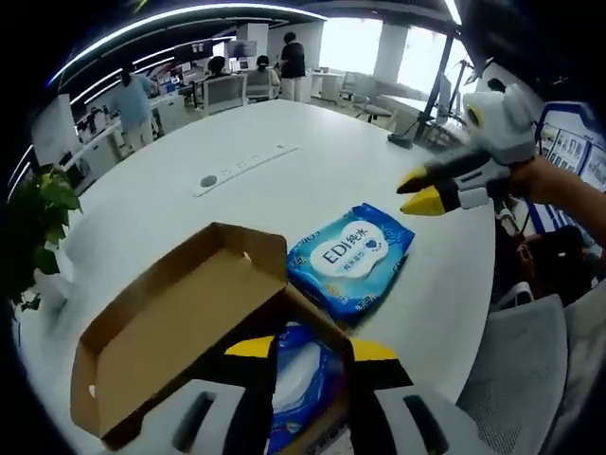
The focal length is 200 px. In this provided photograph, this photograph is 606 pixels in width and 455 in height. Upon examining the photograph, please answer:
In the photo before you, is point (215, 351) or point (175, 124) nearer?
point (215, 351)

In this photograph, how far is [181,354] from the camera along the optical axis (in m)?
0.117

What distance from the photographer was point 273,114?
681 mm

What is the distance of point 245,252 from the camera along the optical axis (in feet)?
0.681

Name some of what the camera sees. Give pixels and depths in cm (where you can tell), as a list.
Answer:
- grey chair (530, 370)
- flush power strip (246, 169): 40.8 cm
- white table (189, 218): 31.1 cm
- brown cardboard shoe box (180, 327): 14.6 cm

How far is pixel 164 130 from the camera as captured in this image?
1.770 meters

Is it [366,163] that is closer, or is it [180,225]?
[180,225]

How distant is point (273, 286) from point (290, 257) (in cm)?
7.8

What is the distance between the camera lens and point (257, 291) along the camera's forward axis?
0.161m

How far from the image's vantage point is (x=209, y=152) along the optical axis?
1.518 ft

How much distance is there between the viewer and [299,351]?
15.5cm

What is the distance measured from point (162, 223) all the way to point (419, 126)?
106.4 cm

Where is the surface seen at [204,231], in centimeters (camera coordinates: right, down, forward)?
(-14.5, -2.1, 23.9)

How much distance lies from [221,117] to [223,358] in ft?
3.074

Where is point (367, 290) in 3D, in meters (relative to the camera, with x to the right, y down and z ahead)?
(0.061, 0.047, 0.212)

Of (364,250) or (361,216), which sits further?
(361,216)

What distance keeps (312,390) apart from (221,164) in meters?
0.483

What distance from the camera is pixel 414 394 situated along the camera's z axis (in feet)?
0.168
